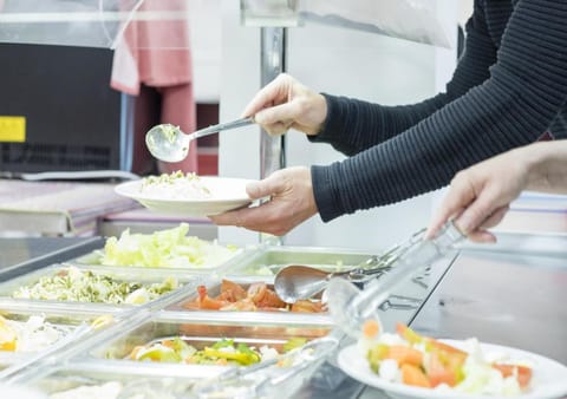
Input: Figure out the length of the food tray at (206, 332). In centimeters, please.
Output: 33.5 cm
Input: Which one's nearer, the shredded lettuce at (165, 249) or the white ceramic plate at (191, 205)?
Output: the white ceramic plate
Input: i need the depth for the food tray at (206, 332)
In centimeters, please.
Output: 194.9 cm
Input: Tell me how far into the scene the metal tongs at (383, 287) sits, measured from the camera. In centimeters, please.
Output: 158.3 cm
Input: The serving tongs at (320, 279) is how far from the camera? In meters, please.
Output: 2.118 m
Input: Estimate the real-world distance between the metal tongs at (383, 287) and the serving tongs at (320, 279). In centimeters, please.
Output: 53.9 cm
